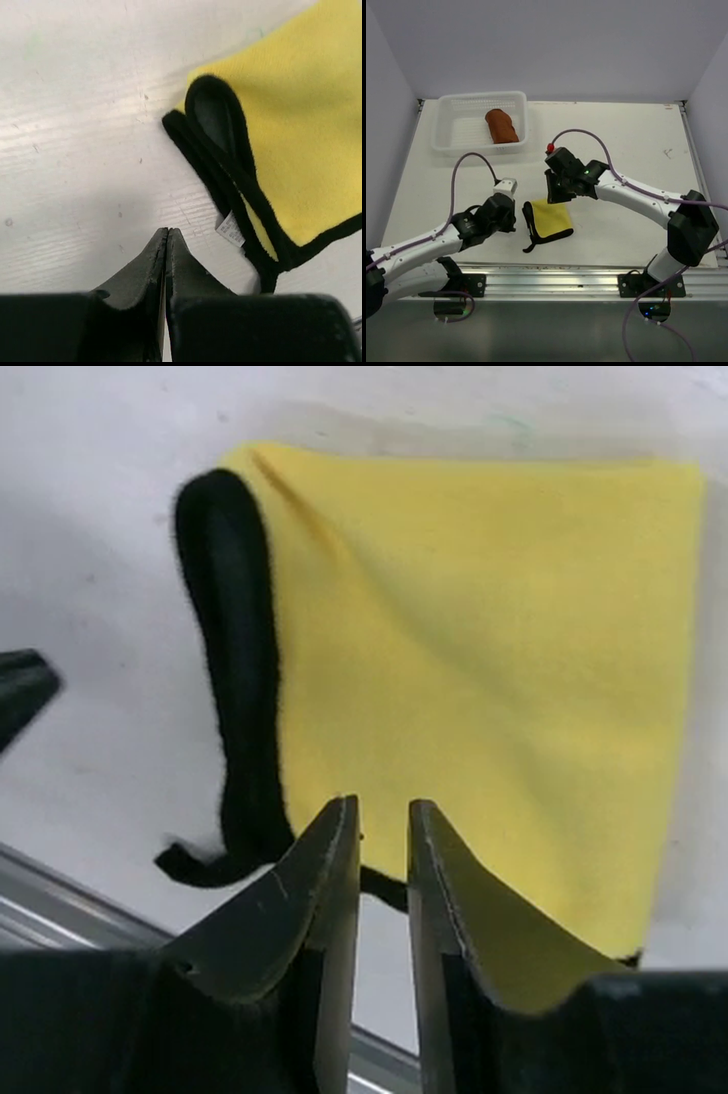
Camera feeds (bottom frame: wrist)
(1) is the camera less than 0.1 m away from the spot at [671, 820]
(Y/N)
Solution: N.
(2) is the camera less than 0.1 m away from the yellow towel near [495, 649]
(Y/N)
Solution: N.
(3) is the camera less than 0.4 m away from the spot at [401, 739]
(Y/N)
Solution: Y.
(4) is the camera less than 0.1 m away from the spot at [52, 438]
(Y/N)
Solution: N.
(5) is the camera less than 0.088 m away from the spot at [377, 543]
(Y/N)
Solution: N.
